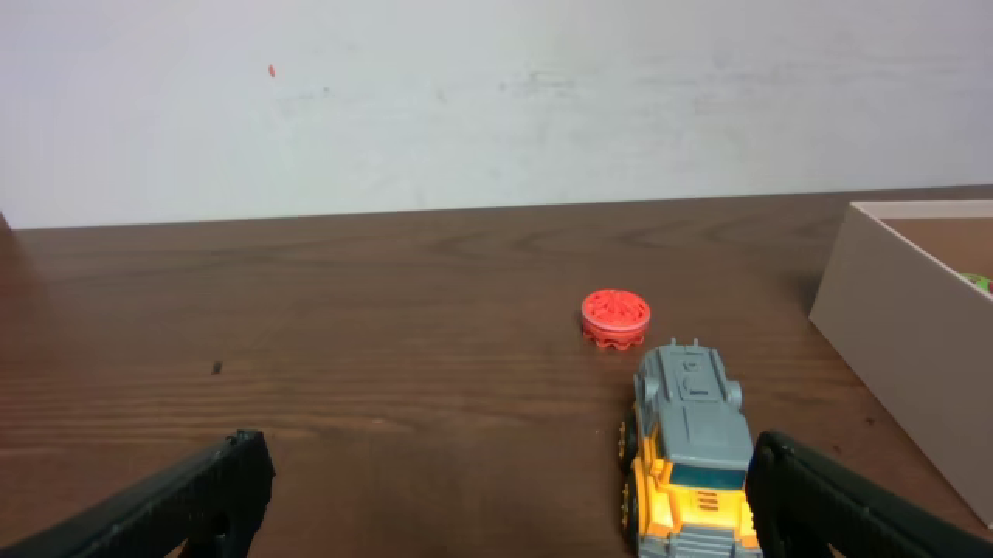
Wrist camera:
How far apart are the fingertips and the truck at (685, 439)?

around 158 millimeters

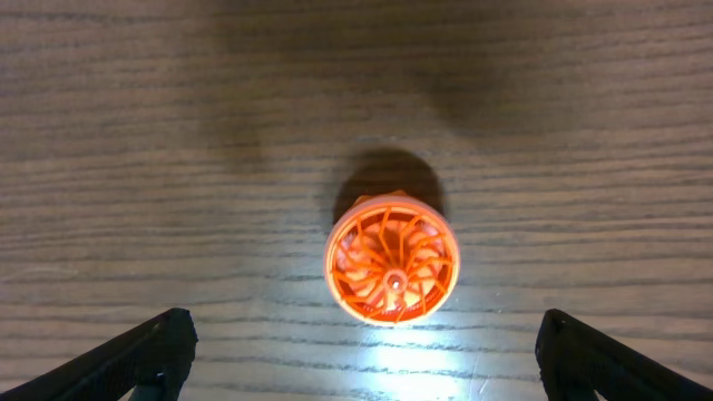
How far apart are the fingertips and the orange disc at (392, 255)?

around 44 millimeters

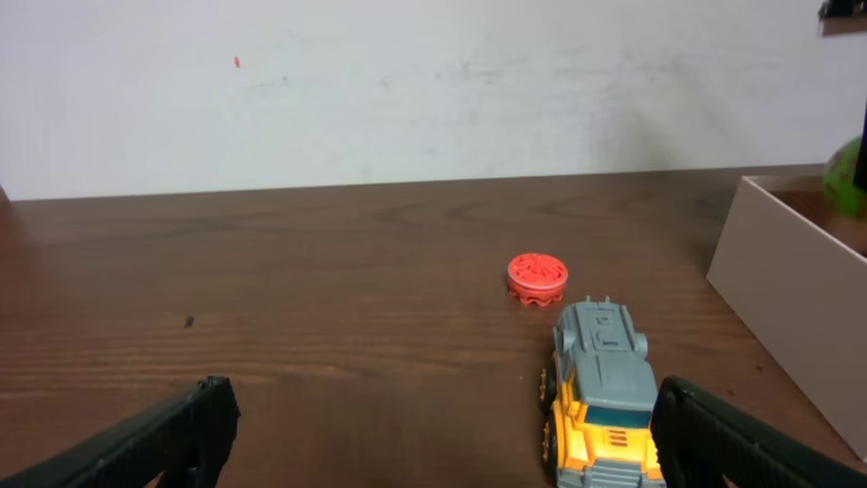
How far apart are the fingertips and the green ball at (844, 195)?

around 338 millimeters

